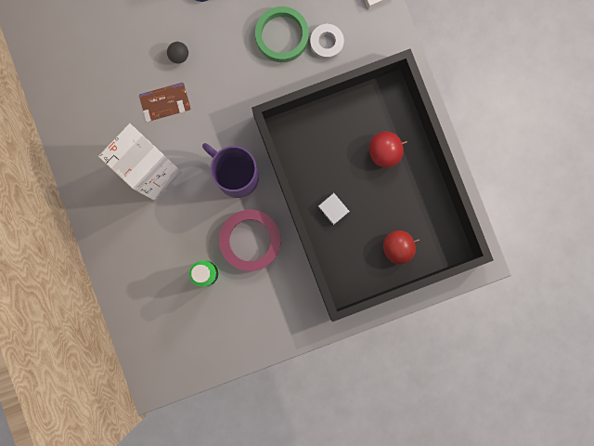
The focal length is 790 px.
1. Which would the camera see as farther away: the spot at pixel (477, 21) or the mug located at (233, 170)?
The spot at pixel (477, 21)
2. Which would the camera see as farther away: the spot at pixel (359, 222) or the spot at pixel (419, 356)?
The spot at pixel (419, 356)
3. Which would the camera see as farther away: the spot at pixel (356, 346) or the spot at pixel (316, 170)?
The spot at pixel (356, 346)
